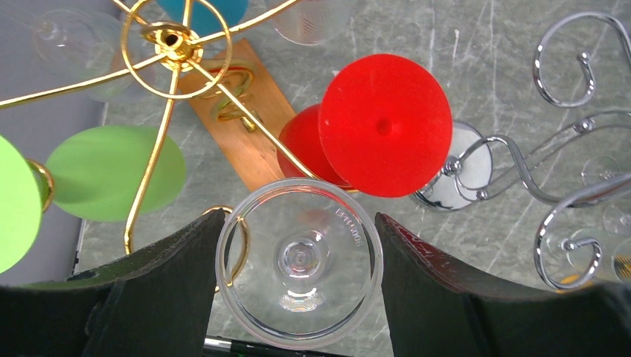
lens-to-point (324,137) distance = 6.3 in
line length point (320,135) to point (267,42) = 15.1 in
point (320,135) depth = 6.3 in
camera range to point (100,18) = 9.4 in
